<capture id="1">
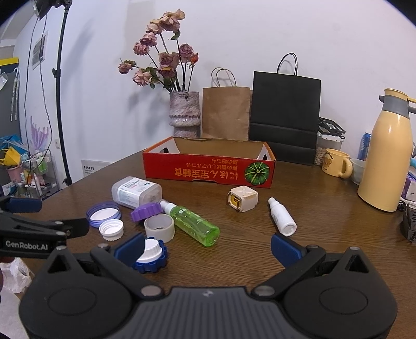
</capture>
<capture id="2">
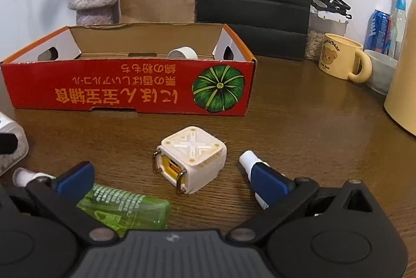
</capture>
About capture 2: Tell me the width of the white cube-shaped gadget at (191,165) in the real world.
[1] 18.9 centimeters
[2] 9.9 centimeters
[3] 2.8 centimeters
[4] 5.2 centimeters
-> [4]
